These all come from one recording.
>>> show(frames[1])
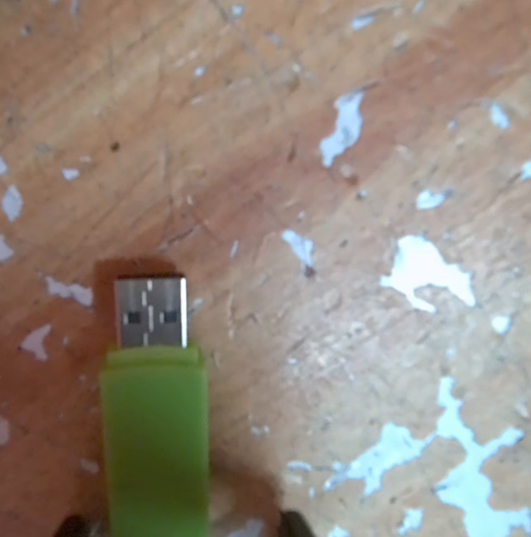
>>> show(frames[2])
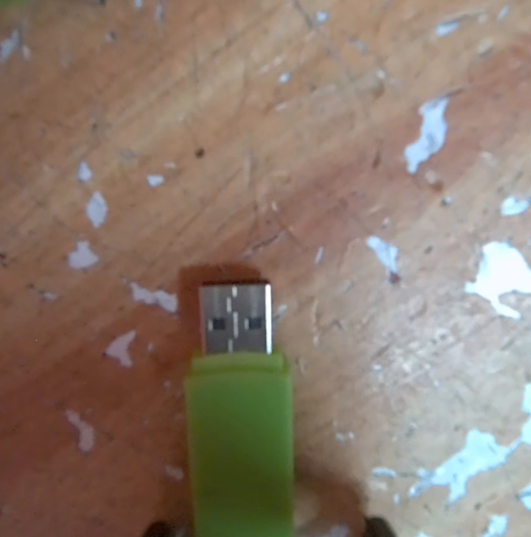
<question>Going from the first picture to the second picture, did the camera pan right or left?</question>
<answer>left</answer>
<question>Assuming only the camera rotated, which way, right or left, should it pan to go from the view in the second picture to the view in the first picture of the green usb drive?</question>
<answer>right</answer>
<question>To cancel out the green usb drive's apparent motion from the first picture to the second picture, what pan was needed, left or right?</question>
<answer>right</answer>
